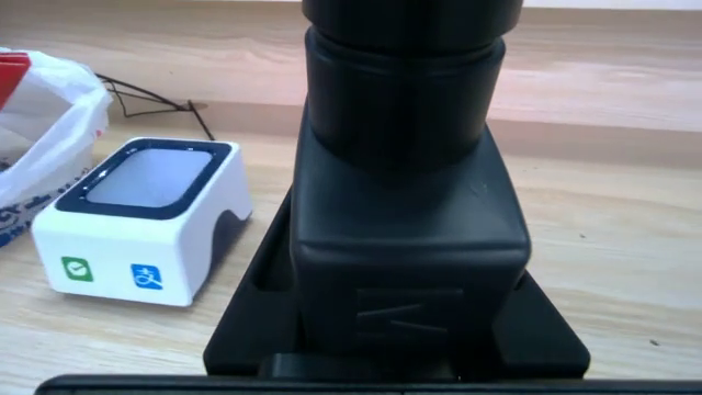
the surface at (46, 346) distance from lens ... 0.200 meters.
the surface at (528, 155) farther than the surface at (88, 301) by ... 0.192 meters.
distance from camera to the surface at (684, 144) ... 0.445 meters.
